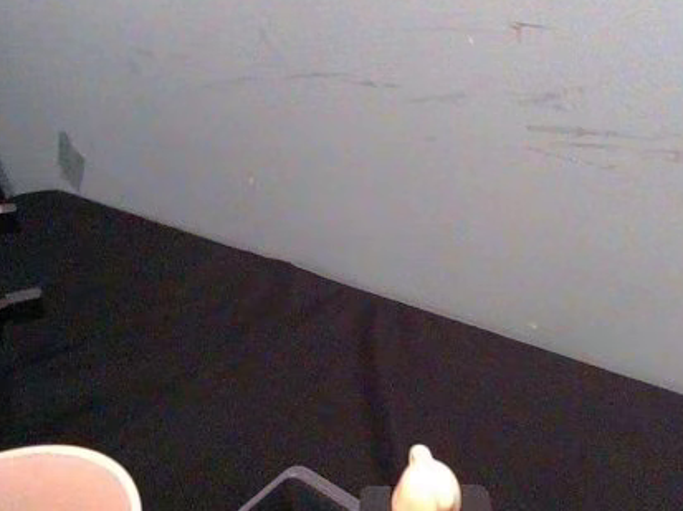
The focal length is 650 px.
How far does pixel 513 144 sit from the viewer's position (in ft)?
1.374

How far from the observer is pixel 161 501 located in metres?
0.370

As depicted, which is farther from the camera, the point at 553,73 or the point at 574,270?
the point at 574,270

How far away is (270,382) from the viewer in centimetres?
45.6

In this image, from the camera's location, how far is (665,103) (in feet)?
1.138

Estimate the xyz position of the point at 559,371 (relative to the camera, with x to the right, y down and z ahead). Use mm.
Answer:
(149, 79, 430)

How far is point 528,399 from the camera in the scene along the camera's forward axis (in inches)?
16.16

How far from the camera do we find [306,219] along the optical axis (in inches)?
23.00

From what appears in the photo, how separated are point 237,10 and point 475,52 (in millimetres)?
217

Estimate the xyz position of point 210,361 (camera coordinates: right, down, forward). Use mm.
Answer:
(-96, 79, 488)

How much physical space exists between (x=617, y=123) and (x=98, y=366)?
40.1 centimetres

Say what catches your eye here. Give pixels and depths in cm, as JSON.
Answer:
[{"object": "stirring spoon", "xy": [424, 498], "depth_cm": 14.1}]

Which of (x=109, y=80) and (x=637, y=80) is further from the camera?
(x=109, y=80)

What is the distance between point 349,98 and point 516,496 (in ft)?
1.001

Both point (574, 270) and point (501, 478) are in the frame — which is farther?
point (574, 270)

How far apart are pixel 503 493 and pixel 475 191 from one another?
0.677 ft

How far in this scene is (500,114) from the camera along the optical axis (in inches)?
16.43

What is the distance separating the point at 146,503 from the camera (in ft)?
1.214
